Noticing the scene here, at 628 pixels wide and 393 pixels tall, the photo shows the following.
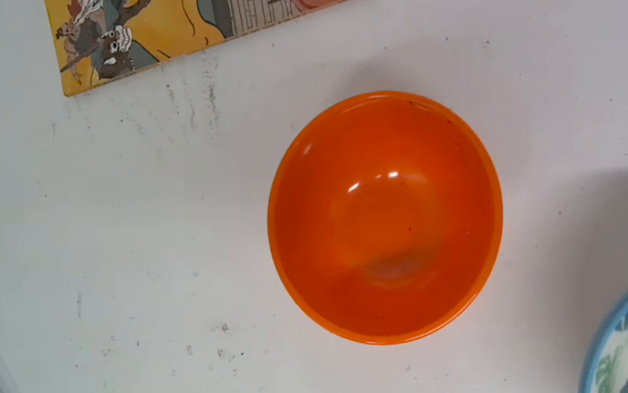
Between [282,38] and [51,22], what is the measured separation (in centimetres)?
17.4

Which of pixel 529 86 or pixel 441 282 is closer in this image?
pixel 441 282

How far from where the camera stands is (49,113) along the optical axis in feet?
1.21

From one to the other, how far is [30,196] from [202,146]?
0.14 meters

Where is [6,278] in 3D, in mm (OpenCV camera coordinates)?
(-214, 56, 358)

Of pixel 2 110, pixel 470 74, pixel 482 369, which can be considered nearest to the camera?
pixel 482 369

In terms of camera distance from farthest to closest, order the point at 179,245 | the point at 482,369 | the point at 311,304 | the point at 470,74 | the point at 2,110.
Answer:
the point at 2,110 > the point at 179,245 > the point at 470,74 > the point at 482,369 > the point at 311,304

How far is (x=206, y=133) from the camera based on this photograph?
0.33 meters

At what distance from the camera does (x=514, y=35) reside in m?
0.27

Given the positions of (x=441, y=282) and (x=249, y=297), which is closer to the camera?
(x=441, y=282)

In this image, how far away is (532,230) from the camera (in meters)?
0.25

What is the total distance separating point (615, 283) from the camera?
233mm

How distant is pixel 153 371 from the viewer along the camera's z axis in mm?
310

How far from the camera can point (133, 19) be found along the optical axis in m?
0.35

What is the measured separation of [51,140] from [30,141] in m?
0.02

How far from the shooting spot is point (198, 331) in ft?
1.00

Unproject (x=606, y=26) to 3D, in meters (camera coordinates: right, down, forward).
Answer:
(0.161, -0.086, 0.256)

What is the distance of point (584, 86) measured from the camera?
0.837ft

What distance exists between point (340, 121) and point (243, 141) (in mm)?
95

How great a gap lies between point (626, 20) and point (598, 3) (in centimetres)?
1.8

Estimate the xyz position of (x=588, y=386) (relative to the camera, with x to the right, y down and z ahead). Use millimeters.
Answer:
(108, 70, 174)

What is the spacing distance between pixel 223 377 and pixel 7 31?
0.29m

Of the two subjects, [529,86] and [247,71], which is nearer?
[529,86]
